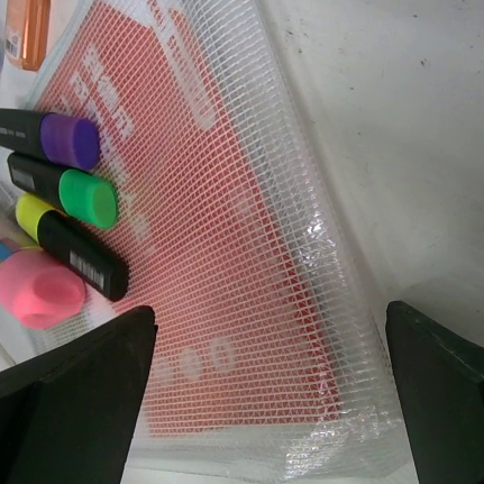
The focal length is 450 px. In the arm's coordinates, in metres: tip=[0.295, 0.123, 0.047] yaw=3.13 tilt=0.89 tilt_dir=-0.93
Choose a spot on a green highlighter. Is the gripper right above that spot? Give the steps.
Green highlighter: at (83, 195)
Going straight down, the gripper lands at: (312, 294)
Error right in the image ≈ -0.128 m
Error up in the image ≈ 0.034 m
Image right, in the arm's axes = (cos(yaw), sin(yaw)) = (cos(3.13), sin(3.13)) = (-1.000, 0.012)
Image up, in the arm's axes = (-sin(yaw), cos(yaw)) = (-0.012, -1.000)
Move = error right · image right + error up · image up = -0.128 · (-1.000, 0.012) + 0.034 · (-0.012, -1.000) = (0.128, -0.036) m
Goal = tip + move = (0.295, 0.123) + (0.128, -0.036) = (0.423, 0.087) m
Length of the move = √(0.128² + (-0.036)²) = 0.133 m
Lined up (within 0.02 m)? 0.133 ≥ 0.02, so no
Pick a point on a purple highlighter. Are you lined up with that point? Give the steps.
Purple highlighter: at (53, 137)
Going straight down, the gripper lands at: (312, 294)
Error right in the image ≈ -0.149 m
Error up in the image ≈ 0.063 m
Image right, in the arm's axes = (cos(yaw), sin(yaw)) = (cos(3.13), sin(3.13)) = (-1.000, 0.012)
Image up, in the arm's axes = (-sin(yaw), cos(yaw)) = (-0.012, -1.000)
Move = error right · image right + error up · image up = -0.149 · (-1.000, 0.012) + 0.063 · (-0.012, -1.000) = (0.148, -0.065) m
Goal = tip + move = (0.295, 0.123) + (0.148, -0.065) = (0.443, 0.058) m
Length of the move = √(0.148² + (-0.065)²) = 0.162 m
Lined up (within 0.02 m)? 0.162 ≥ 0.02, so no
